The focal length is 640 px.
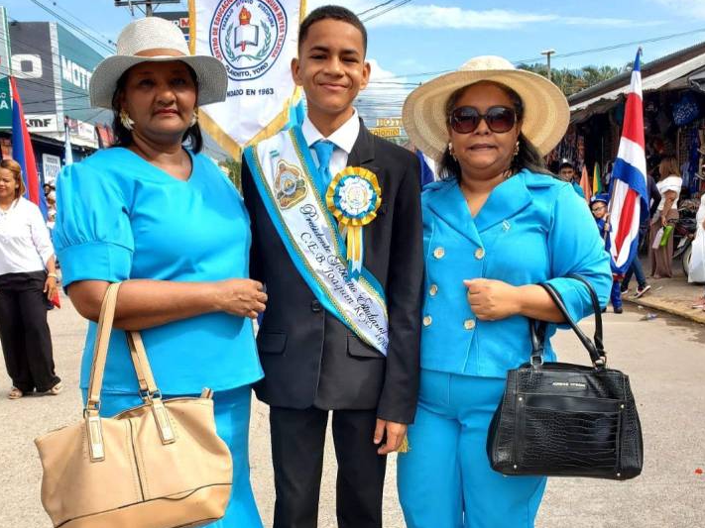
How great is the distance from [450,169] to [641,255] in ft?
40.7

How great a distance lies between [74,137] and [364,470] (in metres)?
27.7

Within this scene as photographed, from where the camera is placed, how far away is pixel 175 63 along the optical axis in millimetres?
1878

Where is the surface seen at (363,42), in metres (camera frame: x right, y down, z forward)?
(0.03, -0.68, 1.98)

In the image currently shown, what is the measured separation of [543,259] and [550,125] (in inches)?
21.9

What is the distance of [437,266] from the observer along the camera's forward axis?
1.98 metres

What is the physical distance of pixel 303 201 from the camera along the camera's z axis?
1.99 m

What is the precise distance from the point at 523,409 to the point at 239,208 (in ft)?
3.29

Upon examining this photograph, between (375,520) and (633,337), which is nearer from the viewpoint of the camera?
(375,520)

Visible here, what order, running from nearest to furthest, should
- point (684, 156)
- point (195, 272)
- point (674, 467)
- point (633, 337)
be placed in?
point (195, 272), point (674, 467), point (633, 337), point (684, 156)

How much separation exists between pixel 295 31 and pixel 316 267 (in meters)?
3.06

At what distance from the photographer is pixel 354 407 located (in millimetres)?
1945

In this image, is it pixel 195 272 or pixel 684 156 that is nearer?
pixel 195 272

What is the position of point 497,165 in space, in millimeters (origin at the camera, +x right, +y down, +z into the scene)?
(458, -311, 2042)

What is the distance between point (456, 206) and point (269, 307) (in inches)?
26.2

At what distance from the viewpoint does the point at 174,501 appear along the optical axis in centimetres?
157

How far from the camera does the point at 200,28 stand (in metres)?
4.55

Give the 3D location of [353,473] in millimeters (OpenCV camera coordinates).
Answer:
(3, 656, 2028)

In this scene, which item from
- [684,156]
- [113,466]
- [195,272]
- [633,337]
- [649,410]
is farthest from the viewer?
[684,156]

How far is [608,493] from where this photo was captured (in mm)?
3234

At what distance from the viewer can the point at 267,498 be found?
10.7 ft

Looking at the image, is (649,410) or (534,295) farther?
(649,410)

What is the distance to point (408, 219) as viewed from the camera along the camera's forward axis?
1968 mm
